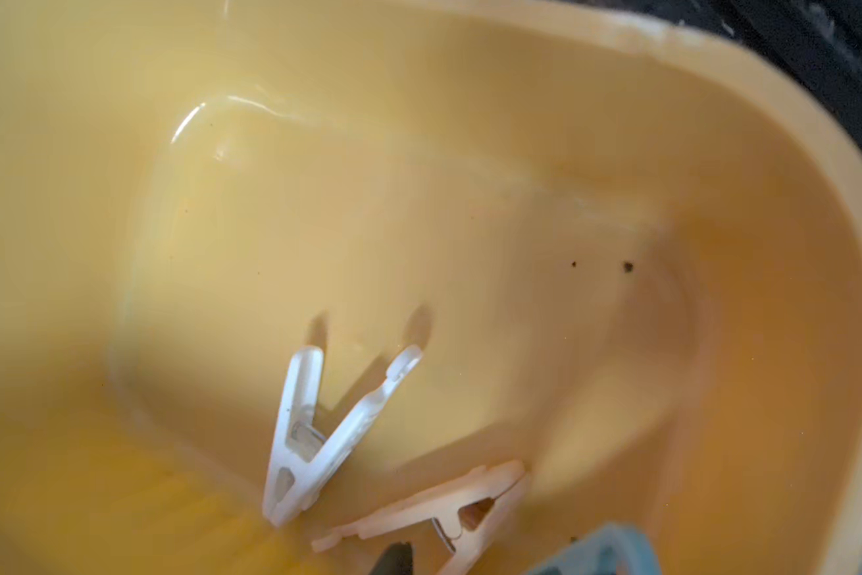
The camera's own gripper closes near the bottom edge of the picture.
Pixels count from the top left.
Prompt: right shift needed to reach the yellow tray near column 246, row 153? Write 1 for yes and 0 for no.
Response: 0

Prompt: What advance is still needed to bring the fingertips level with the clothespin near column 470, row 504? No need to be exact.
Response: Around 4 cm

Prompt: Seen from my wrist camera, is the yellow tray above or below my line, and how far? No need to be exact.
Response: Up by 6 cm

Prompt: How far does the hand need to go straight ahead to be even with the yellow tray? No need to be exact.
Response: Around 12 cm

